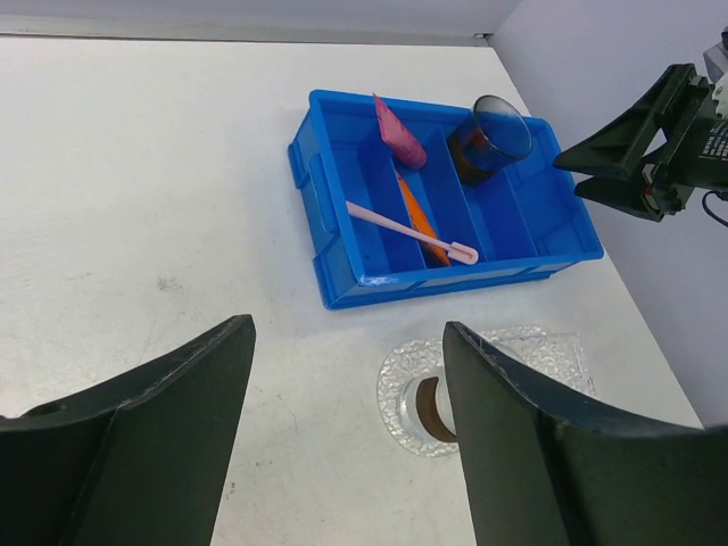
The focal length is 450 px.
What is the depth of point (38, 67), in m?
0.391
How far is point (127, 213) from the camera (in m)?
0.383
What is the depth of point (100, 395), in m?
0.082
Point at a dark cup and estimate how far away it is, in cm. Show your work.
Pixel: (491, 139)
Endpoints: (452, 156), (521, 116)
Size in pixels = √((521 − 452)² + (156 − 116)²) = 80 px
Physical size ≈ 9.0 cm
Depth = focal length × physical size / size in pixels = 450 × 9.0 / 80 = 50.6 cm
